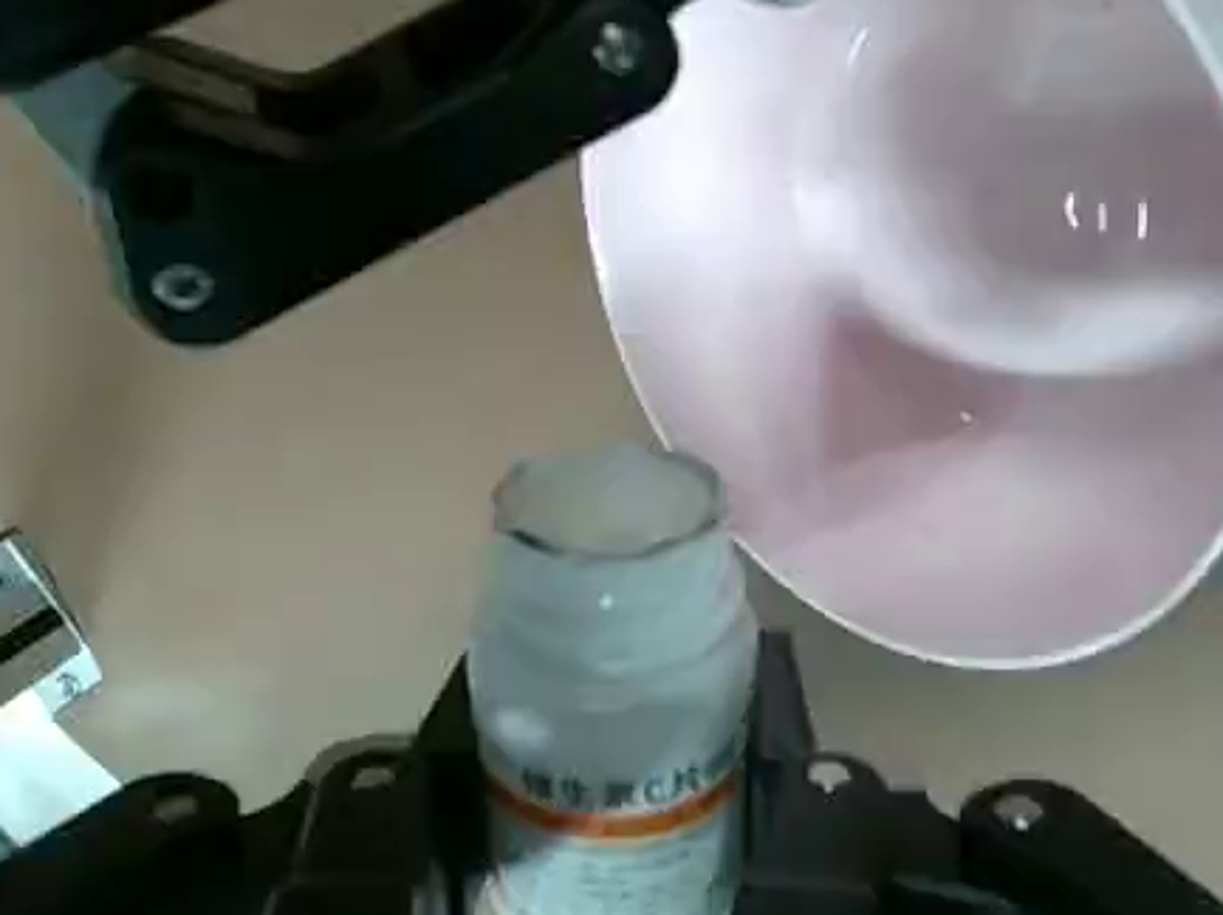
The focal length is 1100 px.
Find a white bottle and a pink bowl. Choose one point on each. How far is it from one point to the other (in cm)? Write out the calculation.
White bottle: pixel (617, 628), depth ≈ 11.2 cm
Pink bowl: pixel (936, 238), depth ≈ 21.2 cm
Gap in the image plane ≈ 7.3 cm
Depth gap = 21.2 − 11.2 = 10.0 cm
Straight-line distance = √(gap in the image plane² + depth gap²) = √(7.3² + 10.0²) = 12.4 cm
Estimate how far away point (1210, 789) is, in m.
0.411
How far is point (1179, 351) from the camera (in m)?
0.184
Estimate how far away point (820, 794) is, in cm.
10.4
